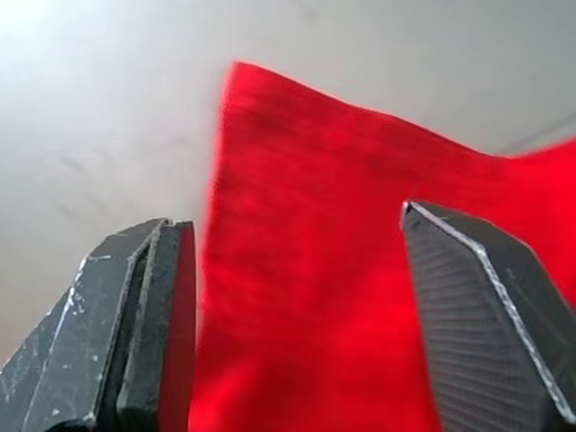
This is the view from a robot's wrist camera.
Operator: Estimate, in the real 3D scene, the distance from the spot at (180, 92) to the spot at (259, 279). Round it. Spell it out.
Robot: Two inches.
Operator: Estimate, in the real 3D scene, the distance from the spot at (199, 161) to the spot at (301, 26). Round it. Spell it out.
Robot: Two inches.
Operator: Estimate, in the real 3D scene, the distance from the spot at (186, 233) to the spot at (85, 354). Round it. Spell it out.
Robot: One inch.
Operator: Can you tell me which is farther away, the spot at (180, 92) or the spot at (85, 354)?
Robot: The spot at (180, 92).
